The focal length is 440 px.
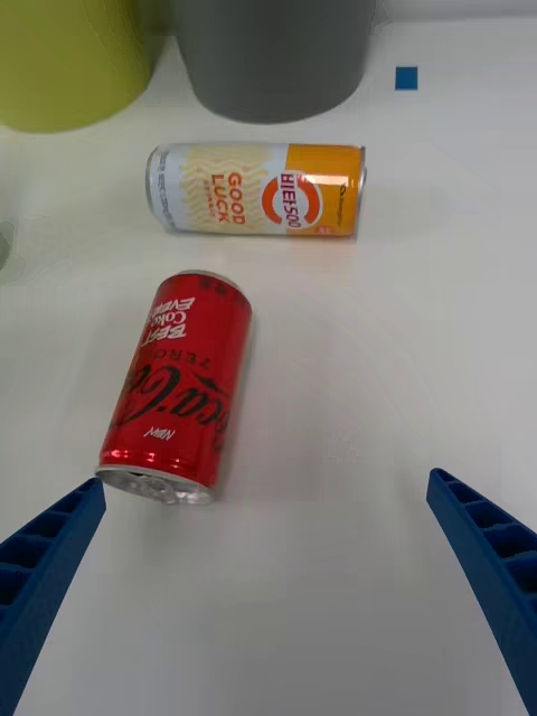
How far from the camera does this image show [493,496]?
0.203m

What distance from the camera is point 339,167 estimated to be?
0.820ft

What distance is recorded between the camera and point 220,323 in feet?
0.682

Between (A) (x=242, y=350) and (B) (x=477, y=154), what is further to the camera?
(B) (x=477, y=154)

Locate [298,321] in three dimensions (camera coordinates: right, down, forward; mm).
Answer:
(18, -22, 261)

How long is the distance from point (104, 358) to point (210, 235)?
112 millimetres

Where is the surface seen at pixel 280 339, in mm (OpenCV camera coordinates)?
(8, -11, 255)

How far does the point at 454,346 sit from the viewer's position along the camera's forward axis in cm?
24.3

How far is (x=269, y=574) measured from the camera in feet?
0.636

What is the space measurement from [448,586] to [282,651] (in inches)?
2.95

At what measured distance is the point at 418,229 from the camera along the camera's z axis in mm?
290

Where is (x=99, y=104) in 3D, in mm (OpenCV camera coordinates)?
(-146, -222, 379)

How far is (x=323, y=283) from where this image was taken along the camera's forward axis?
0.274 m

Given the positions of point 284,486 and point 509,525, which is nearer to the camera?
point 509,525

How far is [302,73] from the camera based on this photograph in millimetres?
334

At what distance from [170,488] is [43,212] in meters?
0.254

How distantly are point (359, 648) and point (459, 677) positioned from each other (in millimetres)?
39

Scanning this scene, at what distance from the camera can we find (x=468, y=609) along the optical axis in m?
0.181

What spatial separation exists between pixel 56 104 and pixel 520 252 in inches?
14.91

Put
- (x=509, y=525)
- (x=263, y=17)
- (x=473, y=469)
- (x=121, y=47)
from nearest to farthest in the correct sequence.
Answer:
(x=509, y=525), (x=473, y=469), (x=263, y=17), (x=121, y=47)

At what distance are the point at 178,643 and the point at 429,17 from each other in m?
0.550

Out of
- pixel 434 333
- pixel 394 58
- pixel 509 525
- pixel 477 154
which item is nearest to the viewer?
pixel 509 525

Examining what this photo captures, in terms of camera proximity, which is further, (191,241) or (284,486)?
(191,241)
